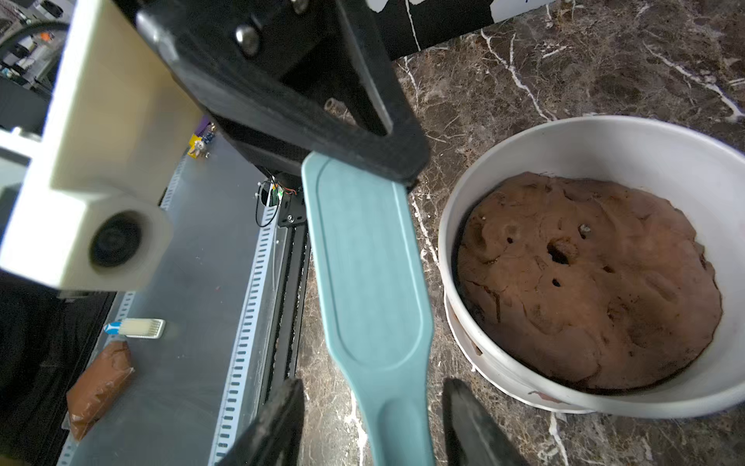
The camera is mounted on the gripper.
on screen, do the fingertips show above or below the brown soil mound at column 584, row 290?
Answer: below
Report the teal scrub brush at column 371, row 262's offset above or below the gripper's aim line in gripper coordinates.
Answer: 4.6 cm up
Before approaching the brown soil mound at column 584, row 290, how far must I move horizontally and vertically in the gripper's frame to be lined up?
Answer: 17.0 cm to the right / 3.8 cm down
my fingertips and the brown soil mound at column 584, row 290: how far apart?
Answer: 20.5 cm
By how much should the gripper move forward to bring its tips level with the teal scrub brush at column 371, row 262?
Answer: 0.7 cm
